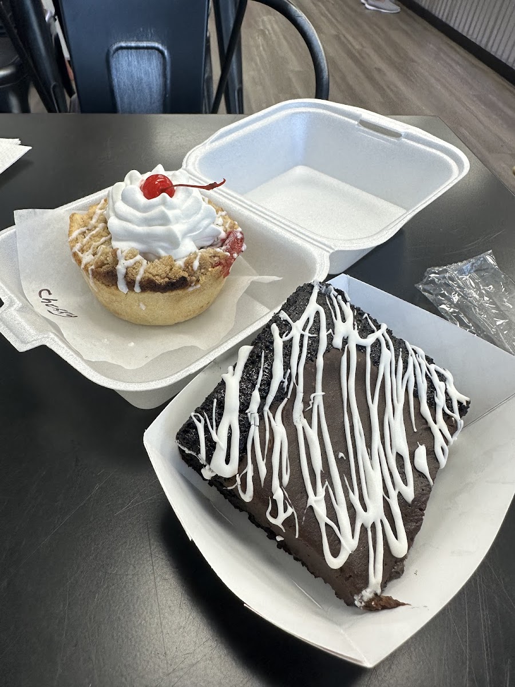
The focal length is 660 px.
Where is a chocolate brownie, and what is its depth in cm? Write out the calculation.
Location: (330, 439)
Opposite edges: (292, 296), (374, 607)
Size in the image = sqrt((374 - 292)^2 + (607 - 296)^2) = 322 px
Real size: about 12.5 cm
Depth = focal length * real size / size in the image = 660 * 12.5 / 322 = 25.6 cm
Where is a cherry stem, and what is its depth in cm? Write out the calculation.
Location: (194, 186)
Opposite edges: (161, 189), (224, 182)
Size in the image = sqrt((224 - 161)^2 + (189 - 182)^2) = 63 px
Real size: about 3.4 cm
Depth = focal length * real size / size in the image = 660 * 3.4 / 63 = 35.6 cm
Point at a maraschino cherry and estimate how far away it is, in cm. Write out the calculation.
Location: (168, 186)
Opposite edges: (141, 186), (224, 182)
Size in the image = sqrt((224 - 141)^2 + (186 - 182)^2) = 83 px
Real size: about 4.1 cm
Depth = focal length * real size / size in the image = 660 * 4.1 / 83 = 32.6 cm
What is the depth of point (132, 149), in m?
0.485
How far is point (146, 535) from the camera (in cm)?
27.1
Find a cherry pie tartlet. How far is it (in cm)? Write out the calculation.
Location: (155, 248)
Opposite edges: (69, 245), (244, 249)
Size in the image = sqrt((244 - 69)^2 + (249 - 245)^2) = 175 px
Real size: about 8.6 cm
Depth = focal length * real size / size in the image = 660 * 8.6 / 175 = 32.4 cm
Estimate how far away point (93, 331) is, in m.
0.338
